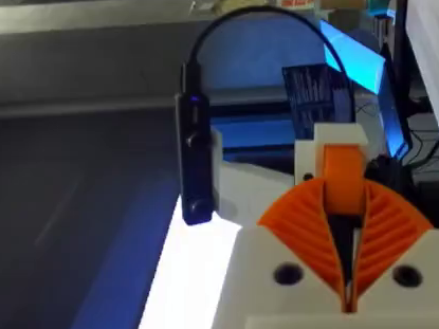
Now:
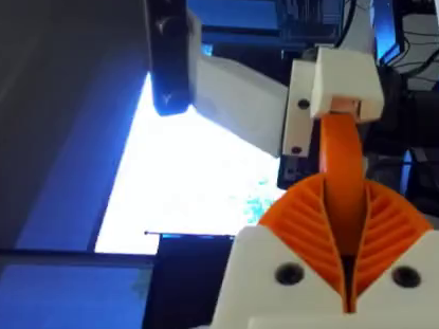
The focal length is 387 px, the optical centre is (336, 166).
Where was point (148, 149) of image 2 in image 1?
[178, 268]
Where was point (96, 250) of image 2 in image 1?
out of view
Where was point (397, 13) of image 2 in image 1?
[401, 115]
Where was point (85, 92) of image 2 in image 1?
[120, 218]
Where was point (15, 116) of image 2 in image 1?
[55, 247]
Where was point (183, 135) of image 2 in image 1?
[211, 251]
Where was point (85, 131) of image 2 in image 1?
[118, 255]
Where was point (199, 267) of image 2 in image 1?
out of view
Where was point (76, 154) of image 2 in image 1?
[109, 279]
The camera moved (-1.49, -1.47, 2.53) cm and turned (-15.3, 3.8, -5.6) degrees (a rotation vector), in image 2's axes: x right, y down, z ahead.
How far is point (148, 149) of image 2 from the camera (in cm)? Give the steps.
Same point in image 1: (178, 268)
Lens distortion: small
Without the rotation = (178, 268) rotated by (15.3, -3.8, 5.6) degrees = (148, 147)
Shift in y = 147 - 149 = -2 px, too small to triangulate
Depth by eye ≈ 251.1 cm
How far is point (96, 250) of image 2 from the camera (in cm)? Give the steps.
Same point in image 1: out of view, so can't triangulate
Depth by eye ≈ 218.3 cm
